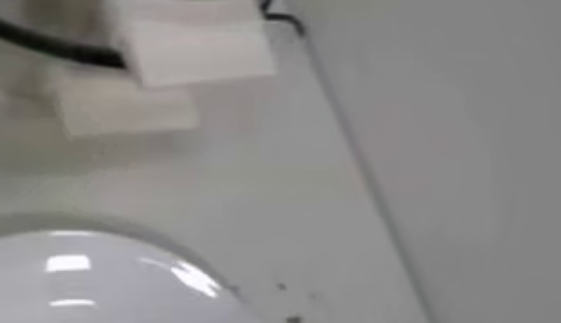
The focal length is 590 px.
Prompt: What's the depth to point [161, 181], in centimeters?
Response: Its depth is about 45.1 cm.

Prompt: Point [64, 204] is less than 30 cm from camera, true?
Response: no

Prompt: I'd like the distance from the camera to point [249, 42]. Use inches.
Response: About 11.2 in.

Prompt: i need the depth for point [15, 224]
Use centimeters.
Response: Looks like 37.6 cm.

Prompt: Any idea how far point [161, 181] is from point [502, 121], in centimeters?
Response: I get 28.6 cm.

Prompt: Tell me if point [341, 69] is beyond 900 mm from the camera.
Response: no

